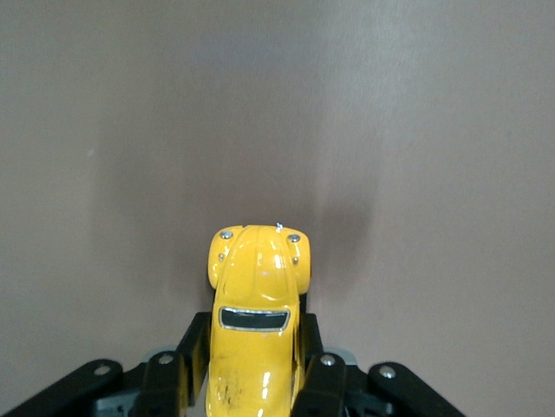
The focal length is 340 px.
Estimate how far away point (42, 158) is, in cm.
17.1
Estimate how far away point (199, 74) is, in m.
0.168
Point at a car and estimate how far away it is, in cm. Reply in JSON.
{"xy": [256, 322], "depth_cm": 13.5}
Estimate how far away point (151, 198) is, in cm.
17.1
